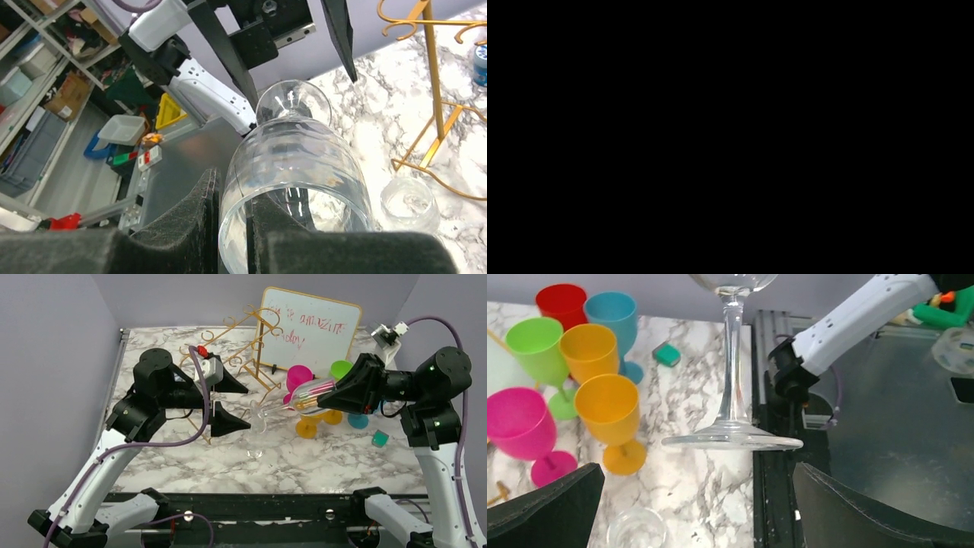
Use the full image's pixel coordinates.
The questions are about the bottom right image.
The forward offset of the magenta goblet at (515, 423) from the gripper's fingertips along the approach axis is 22.0 centimeters.
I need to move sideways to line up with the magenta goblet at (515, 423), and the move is 27.2 centimeters left.
